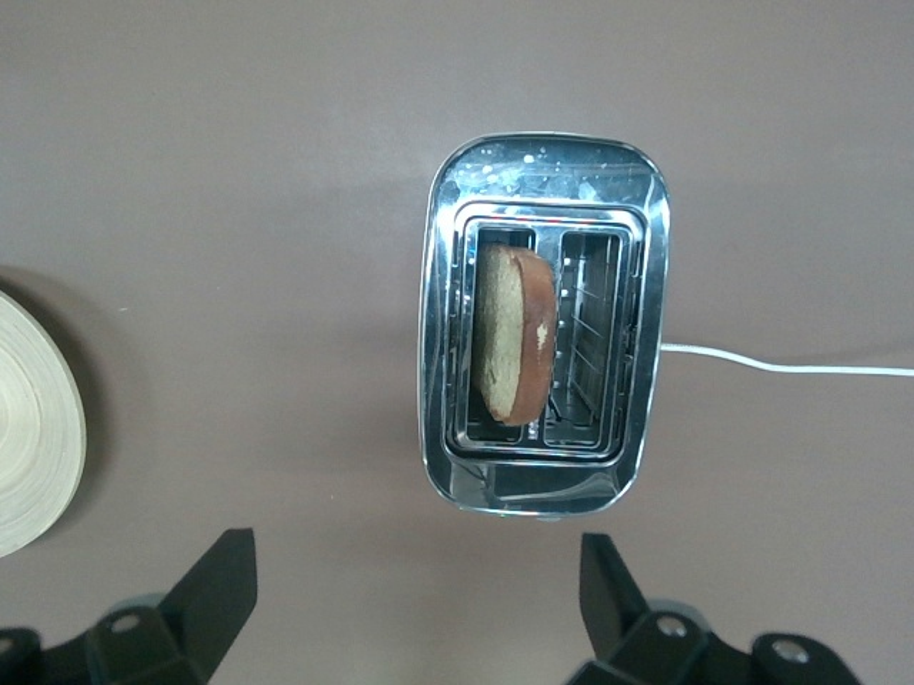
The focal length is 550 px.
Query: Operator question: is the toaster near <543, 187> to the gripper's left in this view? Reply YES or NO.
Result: NO.
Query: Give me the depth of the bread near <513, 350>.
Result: 31.9 cm.
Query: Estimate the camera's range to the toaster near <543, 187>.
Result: 33.2 cm.
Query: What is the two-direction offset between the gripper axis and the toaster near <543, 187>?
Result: Right by 6.2 cm; up by 13.4 cm.
